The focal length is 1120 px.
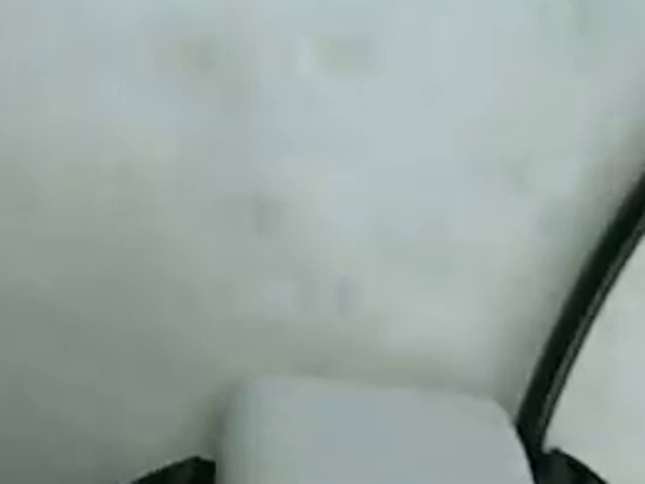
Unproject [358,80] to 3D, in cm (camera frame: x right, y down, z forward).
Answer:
(0.4, -1.7, 12.1)

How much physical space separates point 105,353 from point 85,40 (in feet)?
0.116

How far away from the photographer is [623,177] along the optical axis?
0.120 metres

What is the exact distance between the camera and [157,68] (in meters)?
0.122

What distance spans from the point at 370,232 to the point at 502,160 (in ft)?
0.053

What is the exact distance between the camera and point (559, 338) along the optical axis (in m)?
0.125

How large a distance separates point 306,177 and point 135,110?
0.020 m

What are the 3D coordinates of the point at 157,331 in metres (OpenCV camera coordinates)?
(-0.019, 0.010, 0.130)

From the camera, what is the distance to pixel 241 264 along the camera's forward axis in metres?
0.126

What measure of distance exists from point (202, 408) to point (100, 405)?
0.012 meters

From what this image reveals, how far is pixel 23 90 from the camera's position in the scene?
124 mm

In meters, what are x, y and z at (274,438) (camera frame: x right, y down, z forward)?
(-0.005, 0.021, 0.118)

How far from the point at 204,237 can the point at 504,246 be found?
0.110 ft

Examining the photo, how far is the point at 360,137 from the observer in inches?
4.79

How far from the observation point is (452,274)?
0.124 meters

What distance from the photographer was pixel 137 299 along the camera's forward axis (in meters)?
0.129

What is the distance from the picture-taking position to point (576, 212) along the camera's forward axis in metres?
0.121

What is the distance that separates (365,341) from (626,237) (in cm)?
3.1
